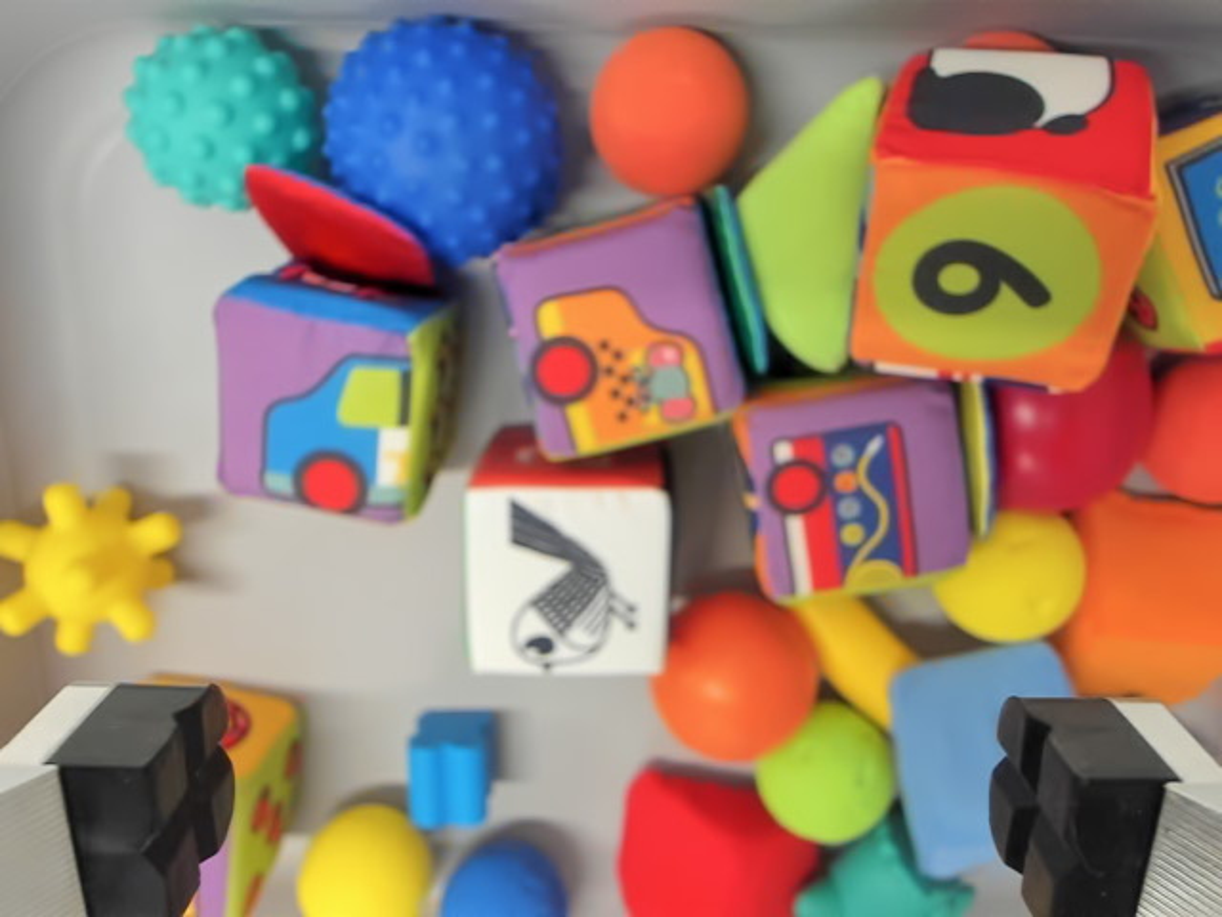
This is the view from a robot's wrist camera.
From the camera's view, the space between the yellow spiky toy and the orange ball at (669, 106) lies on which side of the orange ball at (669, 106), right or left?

left

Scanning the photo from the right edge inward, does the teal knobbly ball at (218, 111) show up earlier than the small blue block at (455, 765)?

no

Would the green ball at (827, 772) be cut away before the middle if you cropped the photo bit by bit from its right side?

yes

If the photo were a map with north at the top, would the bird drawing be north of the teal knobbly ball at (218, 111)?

no

